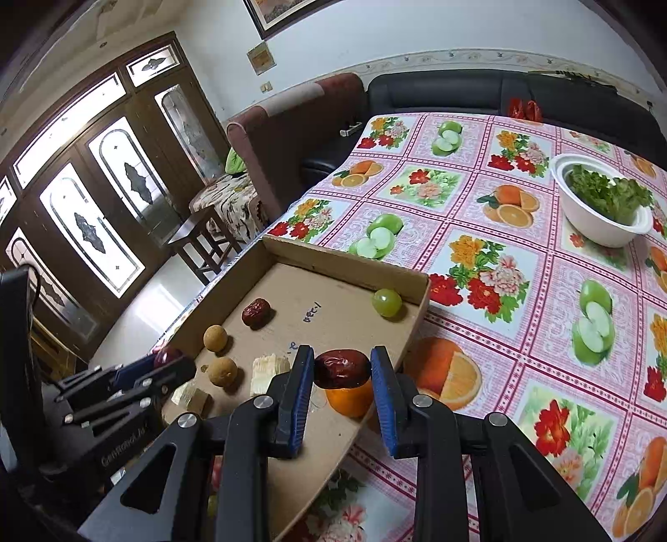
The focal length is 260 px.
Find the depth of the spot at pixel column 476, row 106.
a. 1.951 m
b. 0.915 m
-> b.
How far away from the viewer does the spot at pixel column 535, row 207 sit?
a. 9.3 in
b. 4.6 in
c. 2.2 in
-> a.
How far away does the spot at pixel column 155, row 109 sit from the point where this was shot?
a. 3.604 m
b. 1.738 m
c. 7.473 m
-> b.
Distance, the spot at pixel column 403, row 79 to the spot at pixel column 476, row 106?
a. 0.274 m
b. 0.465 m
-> b.
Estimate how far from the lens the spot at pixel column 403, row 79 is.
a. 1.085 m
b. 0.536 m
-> a.
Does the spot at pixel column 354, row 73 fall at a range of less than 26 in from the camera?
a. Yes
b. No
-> b.
